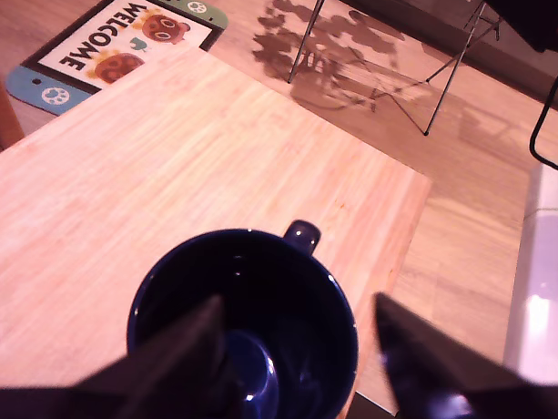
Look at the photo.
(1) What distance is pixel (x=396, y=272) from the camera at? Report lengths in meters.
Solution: It's about 0.295 m away.
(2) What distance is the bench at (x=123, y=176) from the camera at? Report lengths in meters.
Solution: It's about 0.281 m away.
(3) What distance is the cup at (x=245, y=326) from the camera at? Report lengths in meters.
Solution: It's about 0.215 m away.
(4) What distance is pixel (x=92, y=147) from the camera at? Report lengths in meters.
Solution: It's about 0.289 m away.
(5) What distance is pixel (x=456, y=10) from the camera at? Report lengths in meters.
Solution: It's about 1.982 m away.
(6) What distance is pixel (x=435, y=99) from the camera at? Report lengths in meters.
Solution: It's about 1.847 m away.
